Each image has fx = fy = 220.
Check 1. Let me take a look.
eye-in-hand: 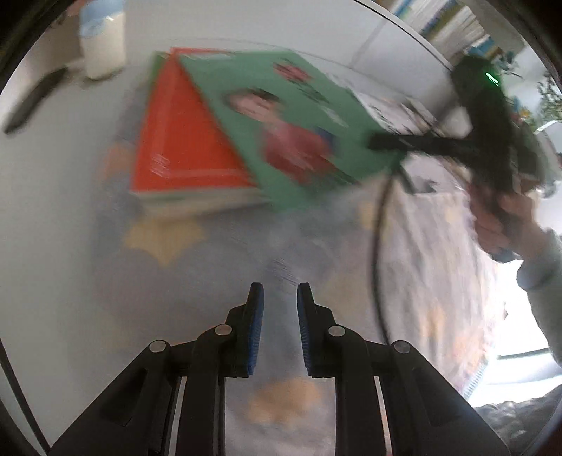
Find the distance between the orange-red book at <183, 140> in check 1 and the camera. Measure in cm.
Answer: 13.5cm
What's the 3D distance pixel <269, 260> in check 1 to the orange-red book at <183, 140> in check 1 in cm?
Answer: 11.1cm
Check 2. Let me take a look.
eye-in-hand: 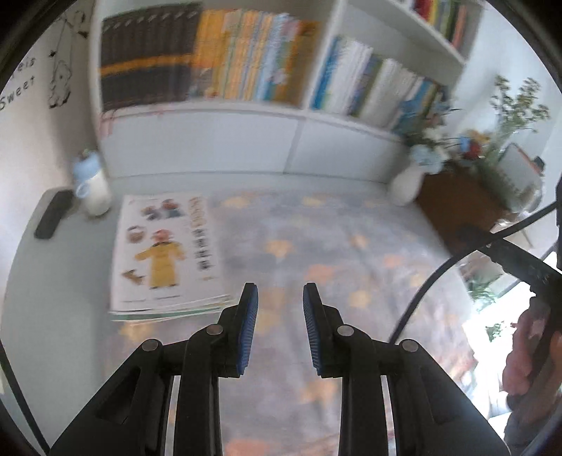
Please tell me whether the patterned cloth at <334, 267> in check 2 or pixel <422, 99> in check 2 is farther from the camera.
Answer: pixel <422, 99> in check 2
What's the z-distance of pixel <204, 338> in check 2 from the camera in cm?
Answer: 7.5cm
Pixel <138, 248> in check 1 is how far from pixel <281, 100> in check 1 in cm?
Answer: 18.1cm
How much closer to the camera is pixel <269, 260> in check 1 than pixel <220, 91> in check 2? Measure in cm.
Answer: 23.9cm
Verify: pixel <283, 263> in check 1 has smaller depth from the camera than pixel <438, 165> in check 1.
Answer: yes
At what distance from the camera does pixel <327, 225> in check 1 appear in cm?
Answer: 18.9cm
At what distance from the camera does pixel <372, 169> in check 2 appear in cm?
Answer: 65.7cm
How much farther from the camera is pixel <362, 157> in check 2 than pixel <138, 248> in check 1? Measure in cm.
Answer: 47.3cm
